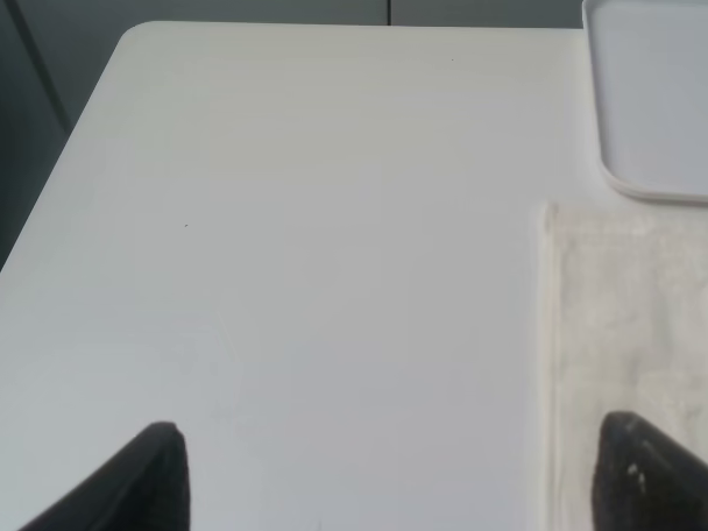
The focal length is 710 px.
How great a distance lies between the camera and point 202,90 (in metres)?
0.586

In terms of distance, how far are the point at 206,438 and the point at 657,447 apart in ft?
1.080

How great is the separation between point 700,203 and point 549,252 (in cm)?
12.0

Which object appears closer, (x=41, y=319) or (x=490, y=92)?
(x=41, y=319)

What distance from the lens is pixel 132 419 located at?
0.398 meters

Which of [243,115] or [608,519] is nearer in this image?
[608,519]

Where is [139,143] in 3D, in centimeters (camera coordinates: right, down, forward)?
(-16.4, -9.3, 54.4)

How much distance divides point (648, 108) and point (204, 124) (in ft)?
1.143

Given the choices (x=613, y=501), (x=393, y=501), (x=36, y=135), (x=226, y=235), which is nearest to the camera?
(x=613, y=501)

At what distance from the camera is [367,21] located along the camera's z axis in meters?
0.702

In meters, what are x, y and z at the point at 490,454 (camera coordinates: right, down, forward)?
(0.073, 0.102, 0.381)

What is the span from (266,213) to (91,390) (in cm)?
16.4

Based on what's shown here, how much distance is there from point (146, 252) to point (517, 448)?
0.878 feet

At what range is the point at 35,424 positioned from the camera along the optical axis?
0.397 metres

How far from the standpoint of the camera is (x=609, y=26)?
0.632 metres

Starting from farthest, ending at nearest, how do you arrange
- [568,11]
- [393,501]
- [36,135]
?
[36,135], [568,11], [393,501]

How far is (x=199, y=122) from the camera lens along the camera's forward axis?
559 millimetres

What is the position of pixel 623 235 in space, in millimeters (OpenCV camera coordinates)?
(181, -20, 478)

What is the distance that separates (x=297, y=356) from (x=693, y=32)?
46.7 centimetres

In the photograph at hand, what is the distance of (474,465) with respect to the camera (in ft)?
1.239

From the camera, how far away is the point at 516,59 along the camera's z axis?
60.4 cm

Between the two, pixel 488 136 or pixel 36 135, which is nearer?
pixel 488 136

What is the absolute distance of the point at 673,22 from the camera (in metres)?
0.635
